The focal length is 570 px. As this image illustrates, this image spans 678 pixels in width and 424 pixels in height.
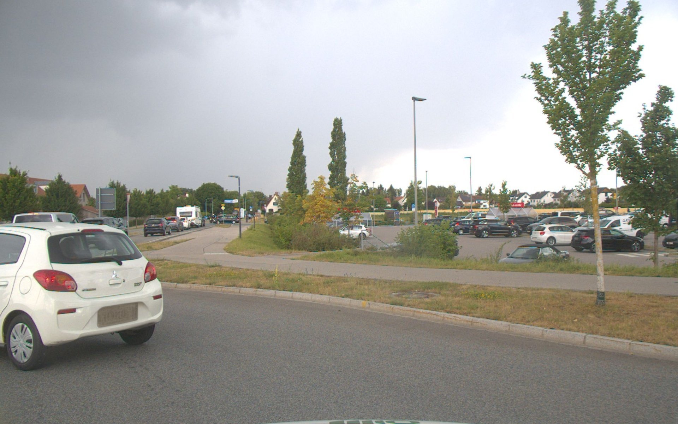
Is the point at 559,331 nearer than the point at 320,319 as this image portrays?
Yes

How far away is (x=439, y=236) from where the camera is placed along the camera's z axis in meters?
23.2

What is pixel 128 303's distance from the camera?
6.09 meters

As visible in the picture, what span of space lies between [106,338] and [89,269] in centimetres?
70

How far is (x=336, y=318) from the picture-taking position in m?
8.97

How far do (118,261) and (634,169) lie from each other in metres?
15.3

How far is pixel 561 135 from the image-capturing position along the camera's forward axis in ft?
29.7

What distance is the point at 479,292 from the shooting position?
1067cm

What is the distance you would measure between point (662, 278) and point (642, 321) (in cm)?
528

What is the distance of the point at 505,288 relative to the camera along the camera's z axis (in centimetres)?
1135

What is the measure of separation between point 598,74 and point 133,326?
730 centimetres

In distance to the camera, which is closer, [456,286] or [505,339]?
[505,339]

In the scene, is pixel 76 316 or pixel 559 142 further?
pixel 559 142

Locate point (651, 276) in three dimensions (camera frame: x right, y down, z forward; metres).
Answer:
(6.89, 1.45, 12.80)

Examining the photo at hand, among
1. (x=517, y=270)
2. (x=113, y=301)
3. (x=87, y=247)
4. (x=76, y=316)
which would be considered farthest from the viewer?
(x=517, y=270)

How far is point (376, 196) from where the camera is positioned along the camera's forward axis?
30.4 meters

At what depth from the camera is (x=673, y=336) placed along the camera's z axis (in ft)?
22.4

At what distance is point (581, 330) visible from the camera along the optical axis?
23.9ft

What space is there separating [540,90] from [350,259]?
424 inches

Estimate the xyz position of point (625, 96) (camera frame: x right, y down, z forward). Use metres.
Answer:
(4.28, -1.61, 8.67)

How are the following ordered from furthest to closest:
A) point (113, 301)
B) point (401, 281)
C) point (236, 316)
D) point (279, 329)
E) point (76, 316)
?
point (401, 281)
point (236, 316)
point (279, 329)
point (113, 301)
point (76, 316)

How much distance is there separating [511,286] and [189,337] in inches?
264

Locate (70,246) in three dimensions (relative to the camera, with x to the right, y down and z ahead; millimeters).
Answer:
(-2851, 372, 5937)
